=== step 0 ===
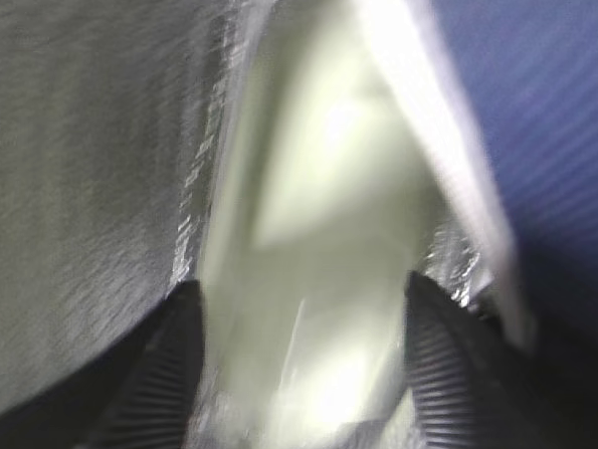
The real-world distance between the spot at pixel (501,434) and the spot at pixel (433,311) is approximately four centimetres.
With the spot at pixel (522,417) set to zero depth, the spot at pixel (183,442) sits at three centimetres.
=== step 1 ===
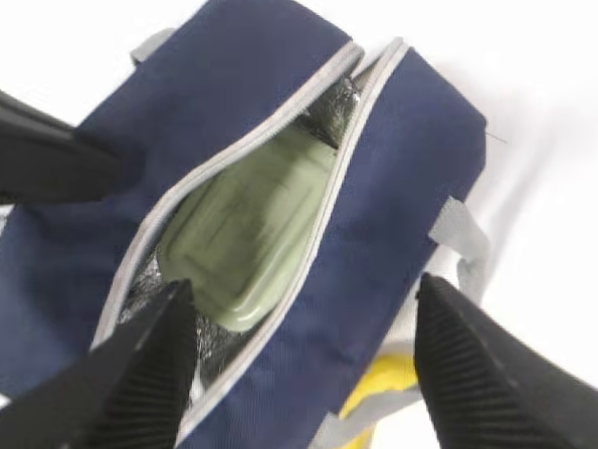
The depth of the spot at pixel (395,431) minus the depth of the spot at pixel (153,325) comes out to twenty-one centimetres.
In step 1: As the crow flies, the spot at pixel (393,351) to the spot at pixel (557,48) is twenty centimetres.
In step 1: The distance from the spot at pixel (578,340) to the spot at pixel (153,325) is twenty-five centimetres.
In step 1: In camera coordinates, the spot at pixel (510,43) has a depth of twenty-eight centimetres.
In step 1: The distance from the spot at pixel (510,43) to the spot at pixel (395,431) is twenty-four centimetres.
